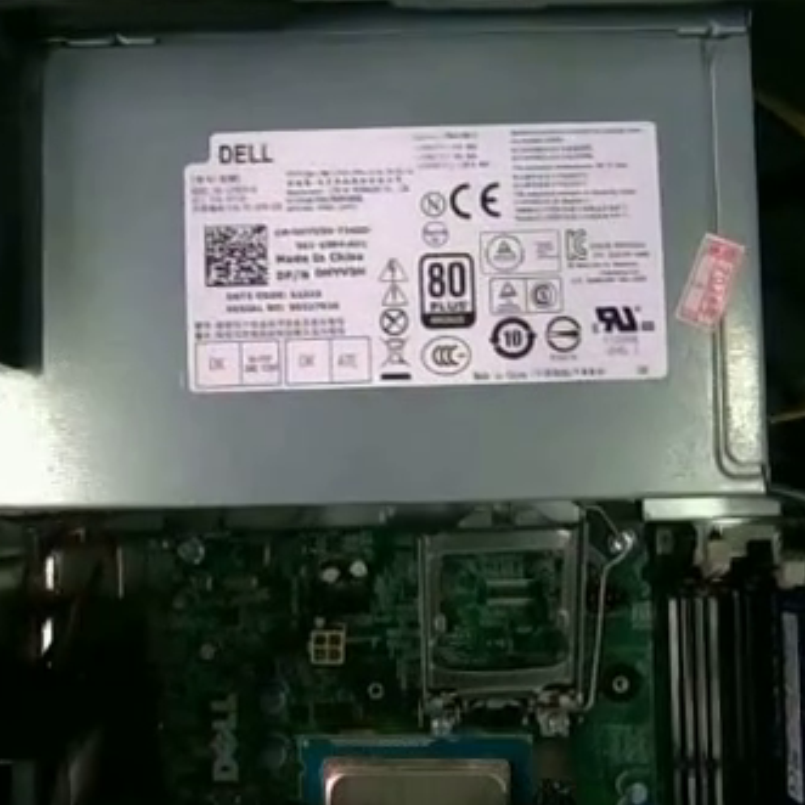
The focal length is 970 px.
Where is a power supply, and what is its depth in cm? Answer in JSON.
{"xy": [387, 256], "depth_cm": 15.7}
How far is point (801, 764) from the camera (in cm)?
27.0
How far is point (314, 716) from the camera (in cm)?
29.5
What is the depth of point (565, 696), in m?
0.291
